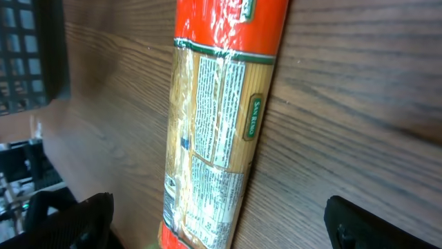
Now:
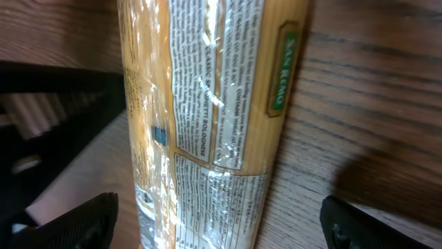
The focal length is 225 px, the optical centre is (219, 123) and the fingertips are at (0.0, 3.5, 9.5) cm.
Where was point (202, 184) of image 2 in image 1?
[206, 175]
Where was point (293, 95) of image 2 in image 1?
[263, 129]
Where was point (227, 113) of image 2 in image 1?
[222, 136]
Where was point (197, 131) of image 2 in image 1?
[206, 143]
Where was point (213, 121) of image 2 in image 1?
[215, 139]
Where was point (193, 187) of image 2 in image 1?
[200, 176]
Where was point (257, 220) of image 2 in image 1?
[237, 204]
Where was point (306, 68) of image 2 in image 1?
[270, 115]
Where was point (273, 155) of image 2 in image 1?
[248, 163]
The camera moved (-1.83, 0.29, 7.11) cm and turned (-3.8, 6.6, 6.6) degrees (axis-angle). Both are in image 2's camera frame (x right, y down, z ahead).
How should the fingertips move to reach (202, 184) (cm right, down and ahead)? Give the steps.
In image 1: (206, 175)
Lens distortion: small
With the camera's turn undone = (206, 175) rotated by (3.8, -6.6, -6.6) degrees = (185, 163)
Parallax in y = 163 - 184 = -21 px
Pixels from centre = 163 - 123 = 40 px
Depth = (focal length × move down - pixels from centre × move ahead) / parallax = (225 × 0.29 - 40 × 7.11) / (-21) = (65.25 - 284.4) / (-21) = -219.15 / (-21) = 10.4 cm
Right of the camera = (x - centre x) × depth / focal length = (202 - 219) × 10.4 / 225 = -0.8 cm
Down from the camera = (y - centre y) × depth / focal length = (184 - 123) × 10.4 / 225 = 2.8 cm
Offset = (right, down, depth) - fingertips = (-0.8, 2.8, 10.4) - (0.0, 3.5, 9.5) = (-0.8, -0.7, 0.9) cm
Would the fingertips close on that exact spot? maybe
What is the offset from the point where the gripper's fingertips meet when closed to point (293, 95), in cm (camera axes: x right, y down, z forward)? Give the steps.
In image 1: (263, 129)
Lens distortion: small
With the camera's turn undone = (263, 129) rotated by (3.8, -6.6, -6.6) degrees = (236, 111)
Parallax in x = 236 - 293 = -57 px
Pixels from centre = 236 - 219 = 17 px
Depth = (focal length × move right - pixels from centre × move ahead) / parallax = (225 × (-1.83) - 17 × 7.11) / (-57) = (-411.75 - 120.87) / (-57) = -532.62 / (-57) = 9.3 cm
Right of the camera = (x - centre x) × depth / focal length = (293 - 219) × 9.3 / 225 = 3.1 cm
Down from the camera = (y - centre y) × depth / focal length = (95 - 123) × 9.3 / 225 = -1.2 cm
Offset = (right, down, depth) - fingertips = (3.1, -1.2, 9.3) - (0.0, 3.5, 9.5) = (3.1, -4.7, -0.2) cm
Would the fingertips close on that exact spot? no
